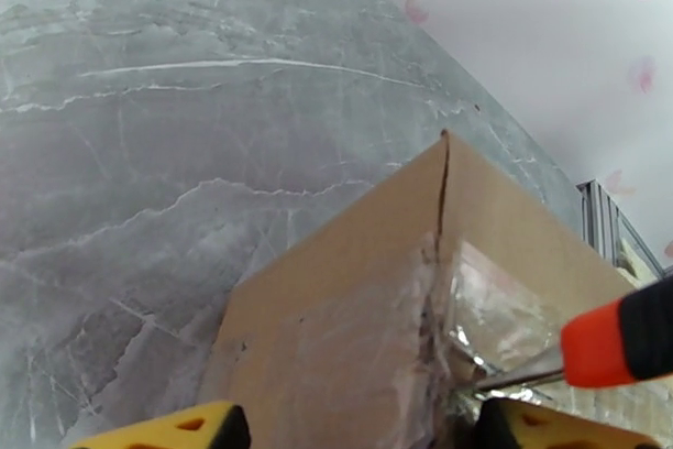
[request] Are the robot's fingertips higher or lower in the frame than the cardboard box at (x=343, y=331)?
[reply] Lower
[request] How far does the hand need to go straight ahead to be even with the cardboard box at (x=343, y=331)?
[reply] Approximately 2.4 cm
